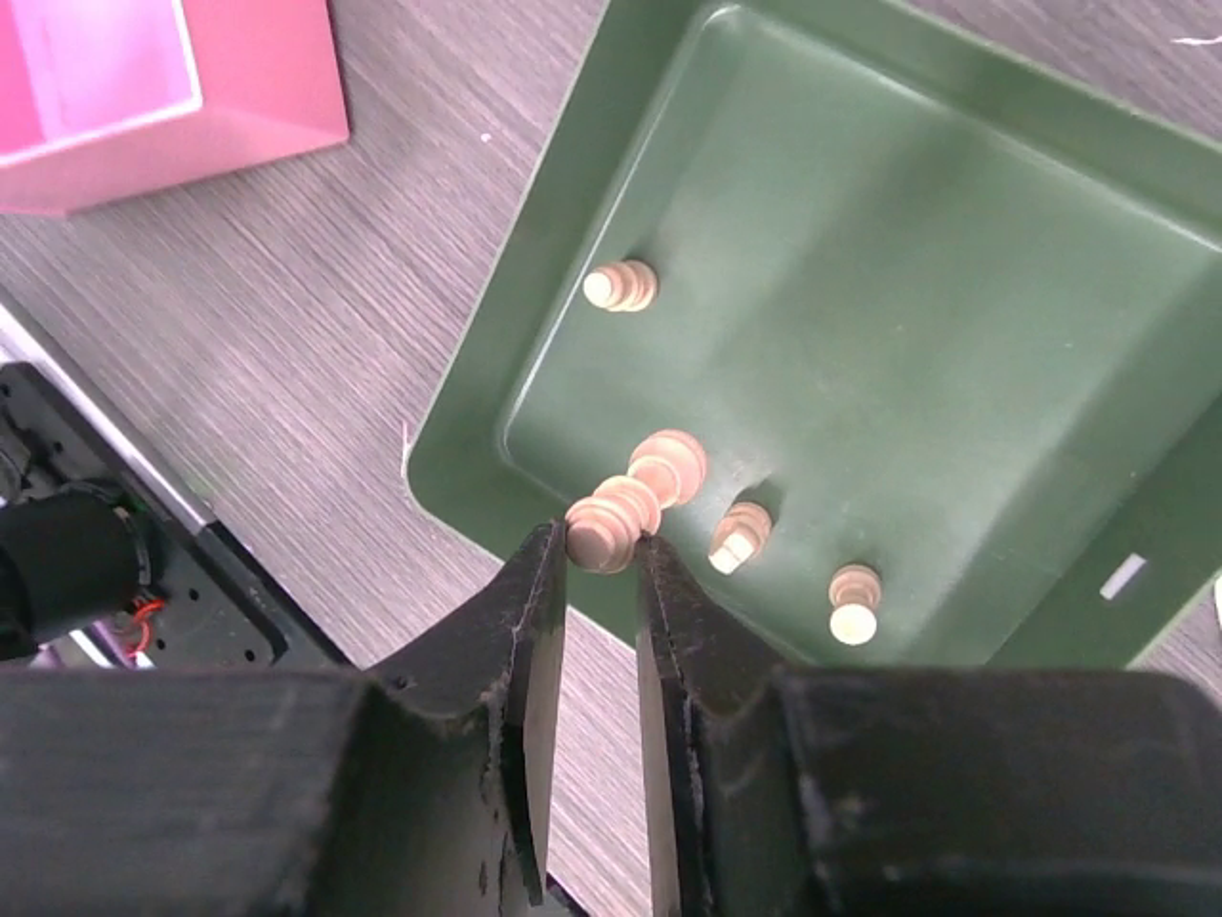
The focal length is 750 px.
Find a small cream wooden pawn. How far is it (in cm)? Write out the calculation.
Location: (621, 285)
Opposite edges: (620, 262), (620, 310)
Span in pixels = 310 - 262 = 48 px
True span ≈ 1.5 cm
Distance = focal length · true span / span in pixels = 750 · 1.5 / 48 = 23.4 cm
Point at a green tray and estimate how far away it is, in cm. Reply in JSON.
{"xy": [930, 333], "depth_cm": 23.2}
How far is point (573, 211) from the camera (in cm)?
23.7
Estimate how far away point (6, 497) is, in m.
0.378
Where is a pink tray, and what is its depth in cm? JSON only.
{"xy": [128, 96], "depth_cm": 30.9}
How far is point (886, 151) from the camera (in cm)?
22.4
